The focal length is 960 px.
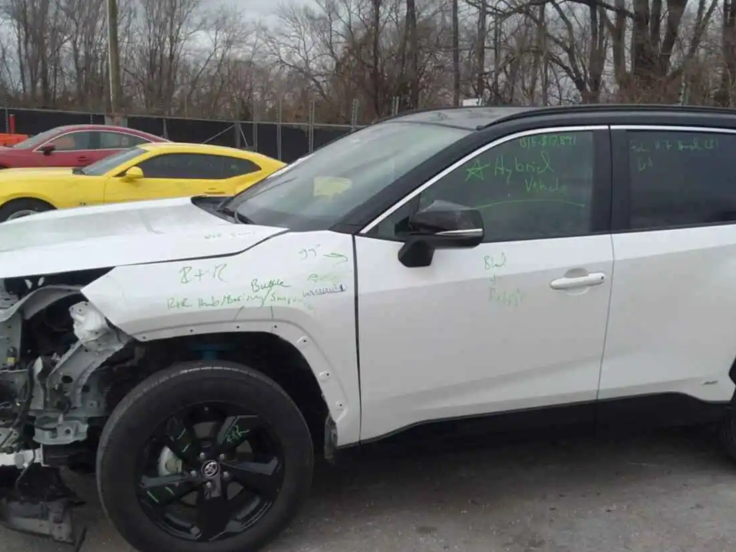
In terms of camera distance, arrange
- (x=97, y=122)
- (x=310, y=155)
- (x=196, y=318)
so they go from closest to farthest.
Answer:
1. (x=196, y=318)
2. (x=310, y=155)
3. (x=97, y=122)

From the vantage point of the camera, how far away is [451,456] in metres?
5.05

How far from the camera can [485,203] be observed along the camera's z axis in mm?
4118

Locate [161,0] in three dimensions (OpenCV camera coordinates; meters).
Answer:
(-9.52, -12.78, 46.47)

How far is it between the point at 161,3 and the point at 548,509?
150 feet

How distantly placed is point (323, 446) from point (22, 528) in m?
1.26

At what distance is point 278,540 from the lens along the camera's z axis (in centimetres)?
405

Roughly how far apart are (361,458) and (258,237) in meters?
1.04

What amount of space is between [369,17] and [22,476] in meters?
30.7

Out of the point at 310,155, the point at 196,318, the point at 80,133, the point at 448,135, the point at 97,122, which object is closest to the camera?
the point at 196,318

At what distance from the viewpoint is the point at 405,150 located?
4371 millimetres

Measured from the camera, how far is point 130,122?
34.4 m

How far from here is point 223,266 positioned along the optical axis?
3.73m

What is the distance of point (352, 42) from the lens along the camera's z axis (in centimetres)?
3333

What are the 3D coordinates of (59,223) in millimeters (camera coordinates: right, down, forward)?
(-1380, -232, 4449)

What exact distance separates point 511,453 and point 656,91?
17299mm

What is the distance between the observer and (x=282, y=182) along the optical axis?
4849 mm

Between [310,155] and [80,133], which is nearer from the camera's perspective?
[310,155]

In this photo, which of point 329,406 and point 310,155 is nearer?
point 329,406

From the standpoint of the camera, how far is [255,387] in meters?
3.73

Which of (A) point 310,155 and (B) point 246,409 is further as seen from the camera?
(A) point 310,155

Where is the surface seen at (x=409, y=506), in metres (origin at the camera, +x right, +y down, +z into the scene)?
(0.19, 1.07, 4.43)

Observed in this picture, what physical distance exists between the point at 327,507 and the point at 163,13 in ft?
150
